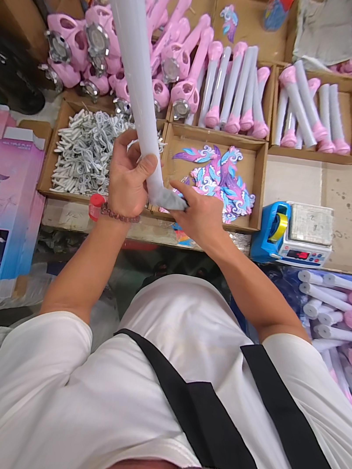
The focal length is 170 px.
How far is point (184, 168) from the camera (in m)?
0.60
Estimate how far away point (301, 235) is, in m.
0.57
